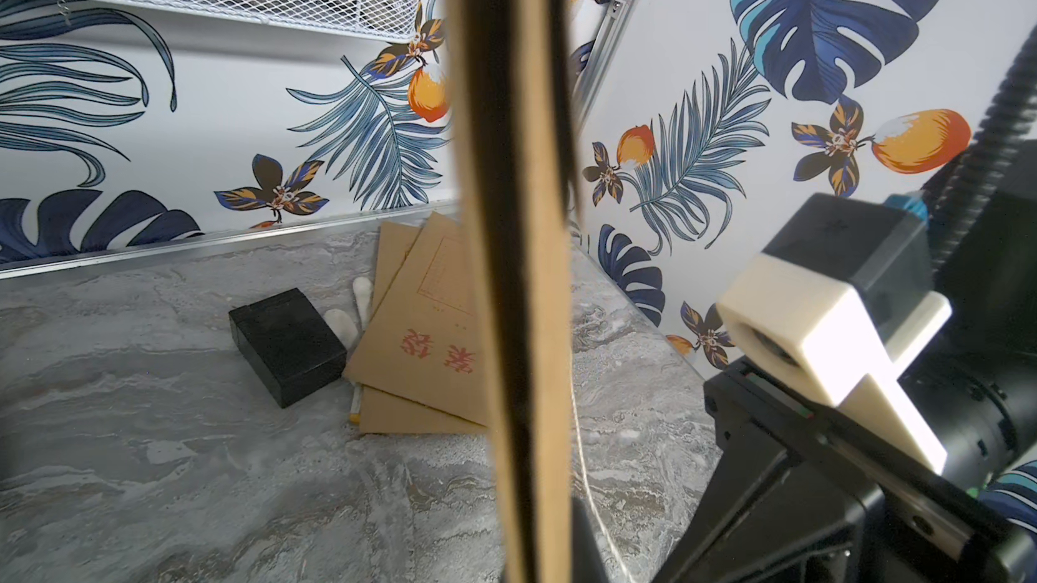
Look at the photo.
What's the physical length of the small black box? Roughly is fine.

108 mm

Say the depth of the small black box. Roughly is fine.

426 mm

